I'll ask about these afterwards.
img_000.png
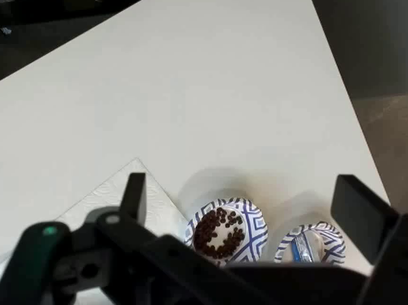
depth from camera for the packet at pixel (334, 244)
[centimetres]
The packet at pixel (334, 244) sits about 67.8 cm away.
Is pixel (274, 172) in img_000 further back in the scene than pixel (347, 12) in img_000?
No.
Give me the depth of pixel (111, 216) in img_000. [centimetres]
Pixel (111, 216) in img_000 sits about 11.4 cm away.
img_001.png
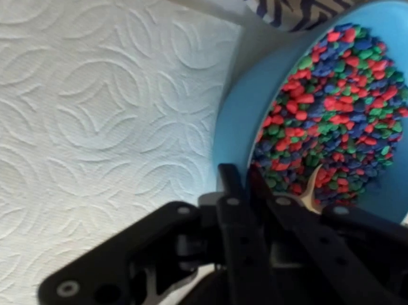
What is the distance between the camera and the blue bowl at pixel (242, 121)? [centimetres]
Close to 17.1 cm.
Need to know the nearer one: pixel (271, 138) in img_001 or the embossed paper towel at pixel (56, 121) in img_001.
That's the embossed paper towel at pixel (56, 121) in img_001.
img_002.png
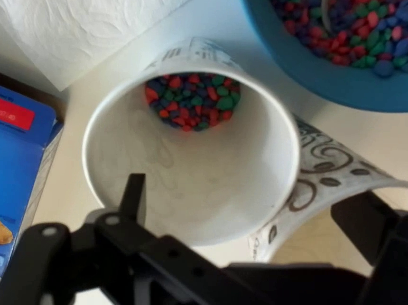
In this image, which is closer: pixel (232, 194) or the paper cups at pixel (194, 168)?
Pixel (232, 194), it seems.
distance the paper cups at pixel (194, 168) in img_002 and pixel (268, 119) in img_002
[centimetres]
Approximately 5.9 cm.
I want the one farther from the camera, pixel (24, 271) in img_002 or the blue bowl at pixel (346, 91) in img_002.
That would be the blue bowl at pixel (346, 91) in img_002.
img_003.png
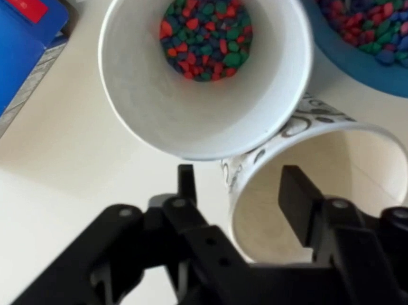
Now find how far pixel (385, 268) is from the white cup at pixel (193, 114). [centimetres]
About 13.1 cm.
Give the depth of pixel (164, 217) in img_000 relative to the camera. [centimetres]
Depth: 58.3 cm.
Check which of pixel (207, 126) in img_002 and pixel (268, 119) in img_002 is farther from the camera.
Pixel (207, 126) in img_002 is farther.
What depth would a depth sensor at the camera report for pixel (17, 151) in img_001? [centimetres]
Estimated at 15.8 cm.
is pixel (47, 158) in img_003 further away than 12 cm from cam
Yes.
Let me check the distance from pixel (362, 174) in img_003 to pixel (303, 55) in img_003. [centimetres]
They're about 8.2 cm apart.
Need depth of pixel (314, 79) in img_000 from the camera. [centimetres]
Its depth is about 62.5 cm.
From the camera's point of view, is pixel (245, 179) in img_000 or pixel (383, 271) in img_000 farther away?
Pixel (245, 179) in img_000.
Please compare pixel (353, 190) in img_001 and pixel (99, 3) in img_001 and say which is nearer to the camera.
Pixel (99, 3) in img_001, by the look of it.
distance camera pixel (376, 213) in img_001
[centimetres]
Around 25.8 cm.
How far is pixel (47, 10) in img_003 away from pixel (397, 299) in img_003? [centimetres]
~22.3 cm
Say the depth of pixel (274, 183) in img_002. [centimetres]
I'd say 15.8 cm.
